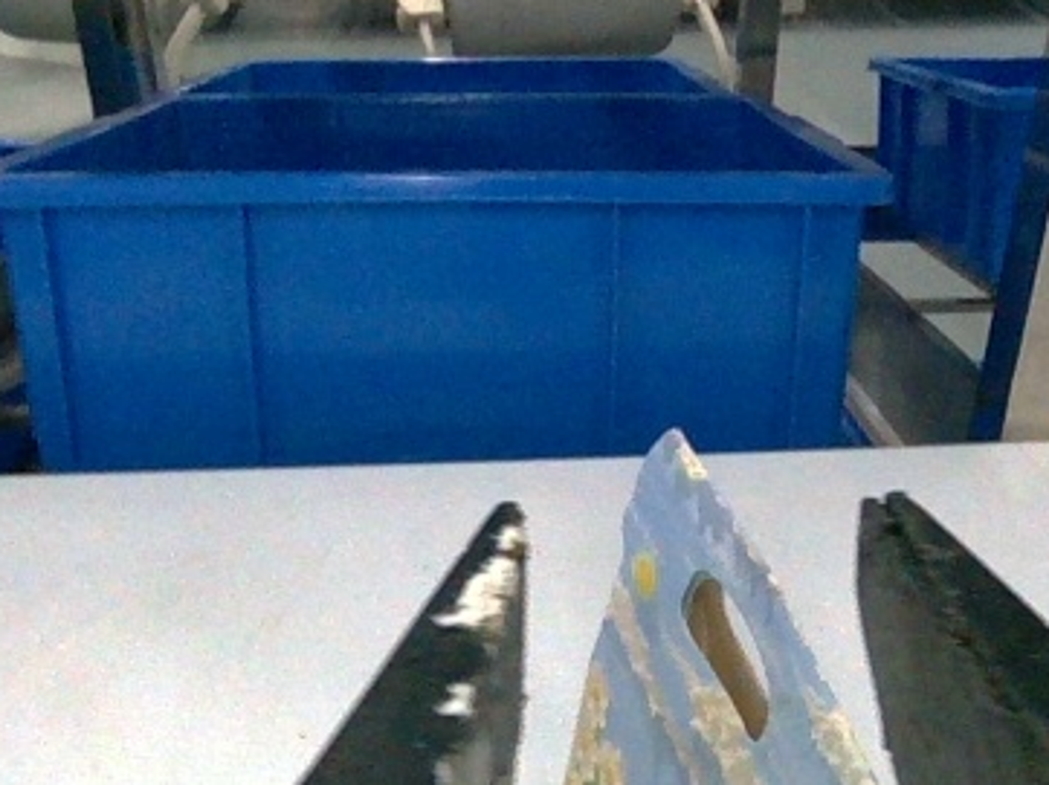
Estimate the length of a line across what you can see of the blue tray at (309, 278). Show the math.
Actual span ≈ 43.2 cm
Edges: (15, 286), (855, 264)
Apparent span = √((855 − 15)² + (286 − 264)²) = 840 px
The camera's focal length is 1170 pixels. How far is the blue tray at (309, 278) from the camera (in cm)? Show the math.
Distance from the camera = focal length × actual span / apparent span = 1170 × 43.2 / 840 = 60.2 cm
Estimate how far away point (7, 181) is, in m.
0.57
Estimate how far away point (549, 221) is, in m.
0.59
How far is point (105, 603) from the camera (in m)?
0.48
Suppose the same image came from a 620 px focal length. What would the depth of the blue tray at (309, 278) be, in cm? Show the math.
Distance from the camera = focal length × actual span / apparent span = 620 × 43.2 / 840 = 31.9 cm
